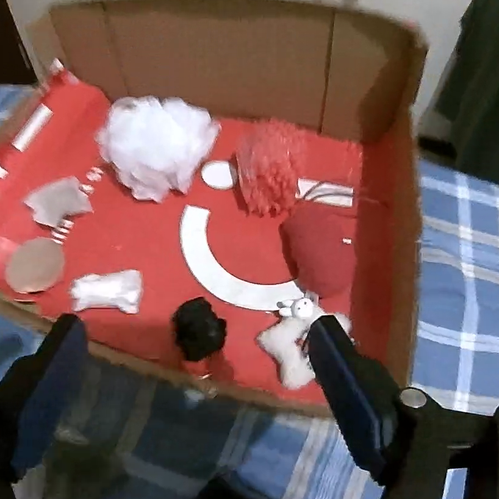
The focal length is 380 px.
the white bath puff near <160, 149> grip opening = 8.6 centimeters
the black pom-pom grip opening = 3.3 centimeters
the red bath puff near <269, 172> ↔ the shallow cardboard box near <229, 41> distance = 12.8 centimeters
nearer item, the small white plush toy vs the grey rag = the small white plush toy
foreground pick, the red pouch vs the white bath puff near <160, 149> = the red pouch
